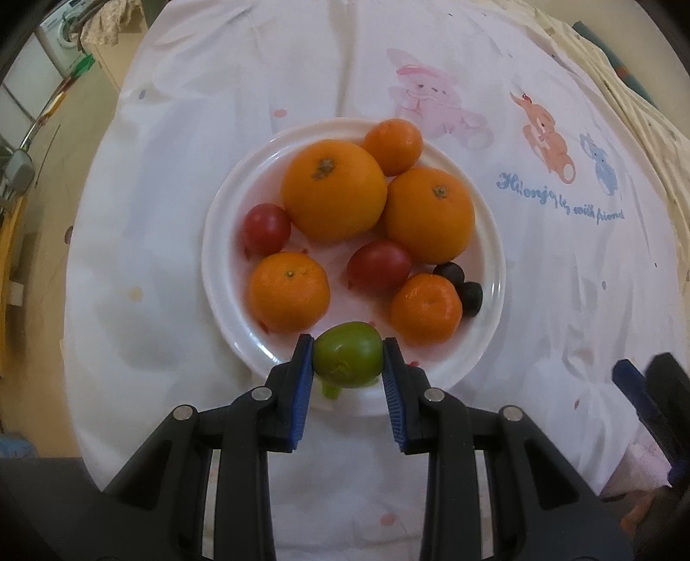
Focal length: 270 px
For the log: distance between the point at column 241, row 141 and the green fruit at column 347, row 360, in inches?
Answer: About 6.6 in.
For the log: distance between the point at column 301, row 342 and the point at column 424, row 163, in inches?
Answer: About 6.2 in.
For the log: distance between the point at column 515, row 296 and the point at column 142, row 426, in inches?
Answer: About 11.3 in.
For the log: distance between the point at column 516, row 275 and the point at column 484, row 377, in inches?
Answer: About 3.4 in.
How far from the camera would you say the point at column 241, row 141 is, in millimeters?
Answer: About 167 mm.
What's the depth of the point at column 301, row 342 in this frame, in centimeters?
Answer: About 11.2 cm.
